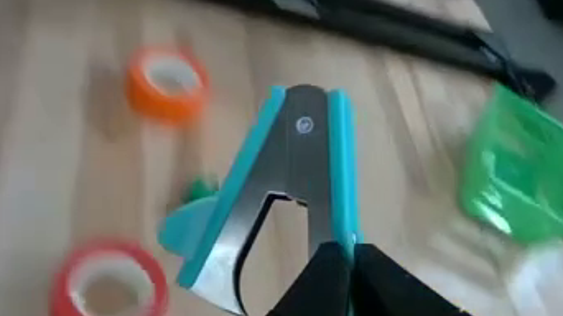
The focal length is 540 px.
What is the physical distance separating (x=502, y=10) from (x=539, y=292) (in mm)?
2896

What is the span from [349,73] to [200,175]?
22.3 centimetres

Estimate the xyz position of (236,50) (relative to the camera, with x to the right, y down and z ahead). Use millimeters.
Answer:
(-41, -99, 501)

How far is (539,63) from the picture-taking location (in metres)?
2.789

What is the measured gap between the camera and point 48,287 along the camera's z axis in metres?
0.308

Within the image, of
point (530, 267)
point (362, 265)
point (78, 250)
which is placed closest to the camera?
point (362, 265)

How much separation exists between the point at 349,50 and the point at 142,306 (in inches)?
14.28

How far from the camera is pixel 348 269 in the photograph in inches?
3.62

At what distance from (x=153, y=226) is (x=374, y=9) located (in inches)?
15.40

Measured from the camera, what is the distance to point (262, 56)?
1.679ft

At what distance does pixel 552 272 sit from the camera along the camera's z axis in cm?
49.1

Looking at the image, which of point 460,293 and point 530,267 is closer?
point 460,293

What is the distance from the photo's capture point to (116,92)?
0.415m

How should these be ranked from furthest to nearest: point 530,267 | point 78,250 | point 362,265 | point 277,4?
point 277,4 → point 530,267 → point 78,250 → point 362,265

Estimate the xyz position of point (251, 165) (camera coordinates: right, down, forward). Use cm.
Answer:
(-0.7, 0.2, 13.6)

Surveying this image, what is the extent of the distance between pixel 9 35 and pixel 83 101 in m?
0.077

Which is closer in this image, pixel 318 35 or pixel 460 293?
pixel 460 293

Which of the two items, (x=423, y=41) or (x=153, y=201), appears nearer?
(x=153, y=201)

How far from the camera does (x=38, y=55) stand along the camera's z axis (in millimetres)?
408

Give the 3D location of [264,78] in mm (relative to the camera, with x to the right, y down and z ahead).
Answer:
(-15, -73, 495)

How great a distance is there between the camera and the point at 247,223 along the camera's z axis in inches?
5.21

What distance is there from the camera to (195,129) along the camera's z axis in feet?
1.391

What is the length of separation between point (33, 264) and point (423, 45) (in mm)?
477
